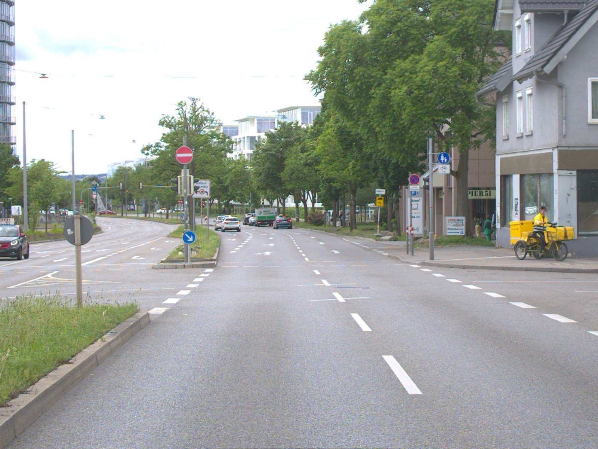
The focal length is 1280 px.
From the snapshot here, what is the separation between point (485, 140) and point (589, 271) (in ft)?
78.6

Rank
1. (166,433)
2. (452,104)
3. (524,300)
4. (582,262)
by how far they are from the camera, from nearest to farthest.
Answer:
1. (166,433)
2. (524,300)
3. (582,262)
4. (452,104)

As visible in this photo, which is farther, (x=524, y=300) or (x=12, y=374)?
(x=524, y=300)

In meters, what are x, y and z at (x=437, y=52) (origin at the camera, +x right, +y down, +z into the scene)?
(6.18, -7.62, 56.97)

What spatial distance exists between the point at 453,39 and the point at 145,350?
45254 mm

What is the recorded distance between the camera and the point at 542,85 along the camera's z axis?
45.7 metres

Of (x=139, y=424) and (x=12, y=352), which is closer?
(x=139, y=424)

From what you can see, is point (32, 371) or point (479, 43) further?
point (479, 43)

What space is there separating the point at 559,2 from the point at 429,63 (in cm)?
1281

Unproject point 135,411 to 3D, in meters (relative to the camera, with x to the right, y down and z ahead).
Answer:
(-1.29, 1.46, 10.08)

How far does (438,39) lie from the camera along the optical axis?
58.6 metres

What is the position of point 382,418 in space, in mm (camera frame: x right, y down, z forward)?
(652, 1495, 9944)

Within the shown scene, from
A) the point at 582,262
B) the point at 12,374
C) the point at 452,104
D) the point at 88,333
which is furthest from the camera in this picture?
the point at 452,104

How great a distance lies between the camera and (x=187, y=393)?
11234 mm

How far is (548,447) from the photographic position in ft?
28.5

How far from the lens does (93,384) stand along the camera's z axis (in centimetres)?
1174

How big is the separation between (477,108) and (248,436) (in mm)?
51348

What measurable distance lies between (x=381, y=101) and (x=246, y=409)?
5072 cm

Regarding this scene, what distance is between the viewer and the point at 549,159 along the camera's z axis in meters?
44.5

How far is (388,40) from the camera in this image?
193 ft

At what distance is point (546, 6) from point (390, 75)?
1488 cm

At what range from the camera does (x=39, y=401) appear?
31.8 feet

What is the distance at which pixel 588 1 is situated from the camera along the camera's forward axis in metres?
44.5
